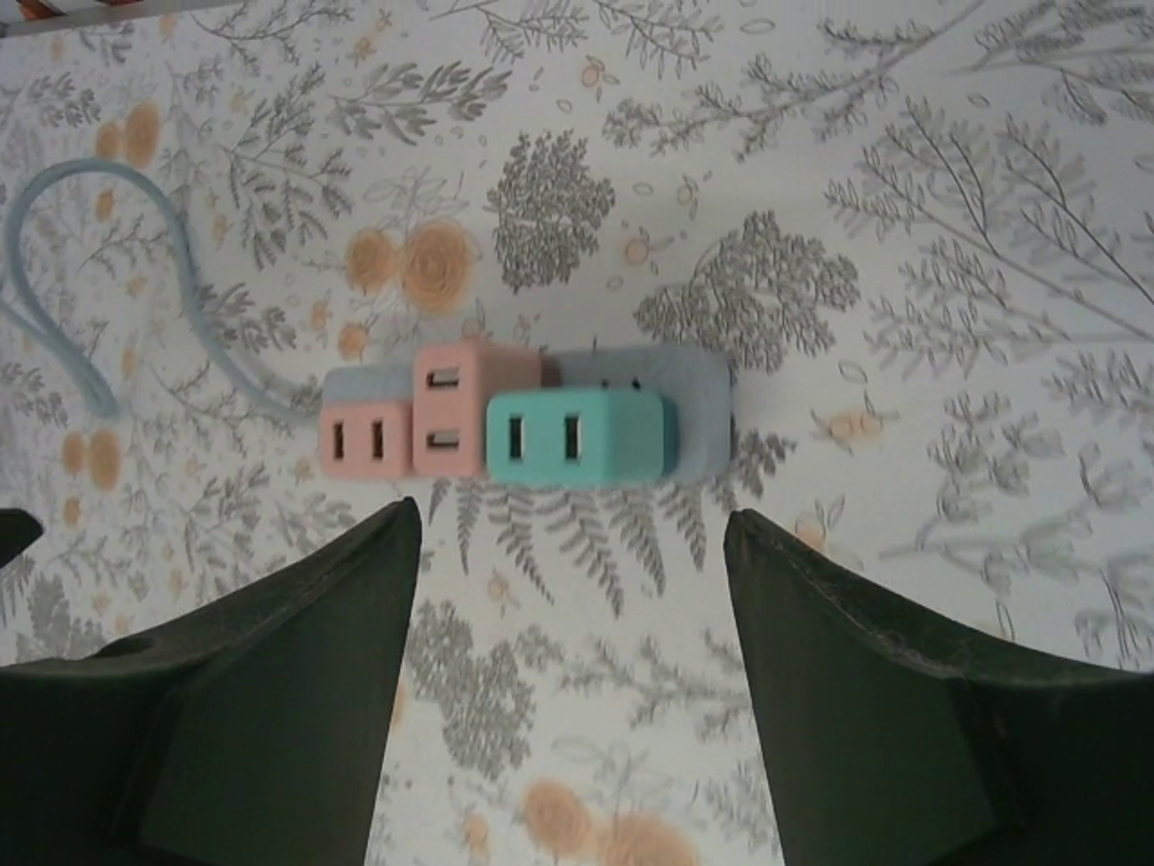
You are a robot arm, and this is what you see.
How long is the teal plug in reality?

approx. 0.056 m

open gripper how much for the teal plug?

approx. 0.025 m

